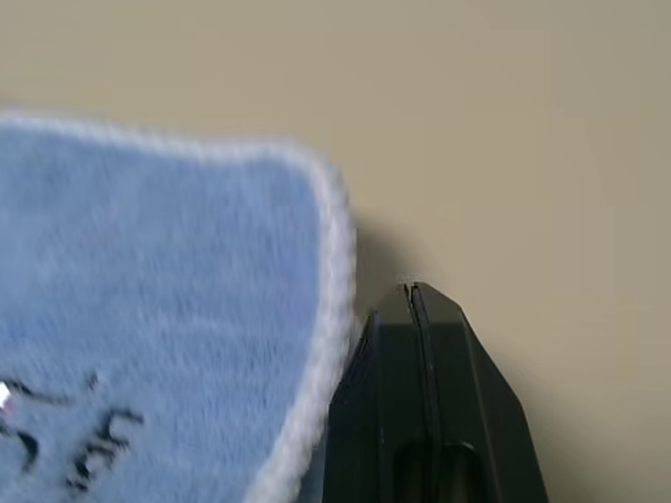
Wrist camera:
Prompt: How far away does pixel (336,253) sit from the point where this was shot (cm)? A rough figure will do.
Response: About 14 centimeters

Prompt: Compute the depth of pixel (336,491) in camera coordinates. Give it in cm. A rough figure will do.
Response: About 8 centimeters

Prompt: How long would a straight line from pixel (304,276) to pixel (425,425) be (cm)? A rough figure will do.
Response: About 7 centimeters

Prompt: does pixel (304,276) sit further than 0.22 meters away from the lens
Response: No

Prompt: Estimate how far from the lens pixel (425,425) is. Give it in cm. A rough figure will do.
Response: About 8 centimeters

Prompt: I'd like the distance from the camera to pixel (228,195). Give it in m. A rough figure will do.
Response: About 0.16 meters

